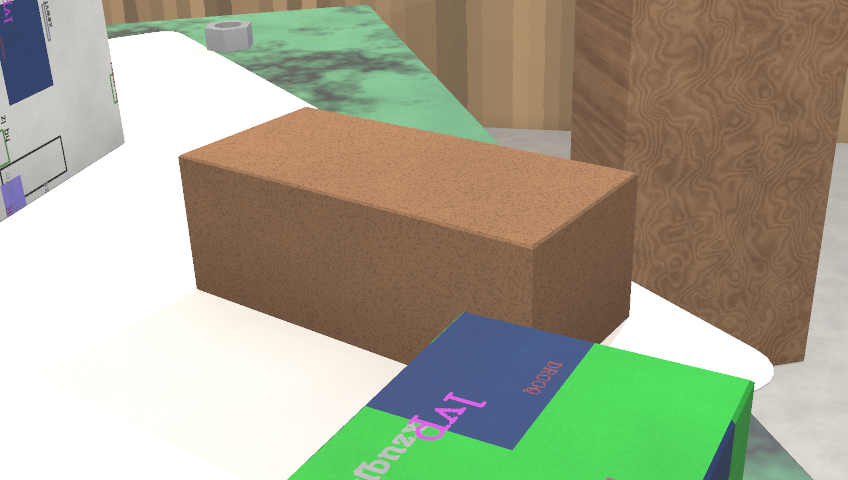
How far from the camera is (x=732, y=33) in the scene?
1580 millimetres

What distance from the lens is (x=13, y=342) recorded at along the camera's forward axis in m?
0.365

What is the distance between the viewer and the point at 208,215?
0.376 meters

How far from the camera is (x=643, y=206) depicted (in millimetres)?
1671

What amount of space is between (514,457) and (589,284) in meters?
0.167

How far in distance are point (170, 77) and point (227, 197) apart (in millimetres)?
357

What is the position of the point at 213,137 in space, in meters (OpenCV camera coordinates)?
(-0.120, -0.059, 0.572)

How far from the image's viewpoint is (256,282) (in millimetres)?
374

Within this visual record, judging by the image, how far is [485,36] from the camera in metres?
3.099

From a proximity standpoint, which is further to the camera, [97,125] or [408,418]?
[97,125]

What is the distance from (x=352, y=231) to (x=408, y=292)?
28mm

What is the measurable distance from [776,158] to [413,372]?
1.621 metres

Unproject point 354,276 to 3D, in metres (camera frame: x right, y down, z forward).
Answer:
(-0.024, 0.012, 0.341)

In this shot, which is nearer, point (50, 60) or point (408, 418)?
point (408, 418)

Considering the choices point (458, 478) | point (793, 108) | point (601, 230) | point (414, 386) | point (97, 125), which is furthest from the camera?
point (793, 108)

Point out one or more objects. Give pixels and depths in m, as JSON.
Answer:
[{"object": "box", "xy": [407, 231], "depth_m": 0.319}]

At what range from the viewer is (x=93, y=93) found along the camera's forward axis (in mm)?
532

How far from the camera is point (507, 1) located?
303.8 cm
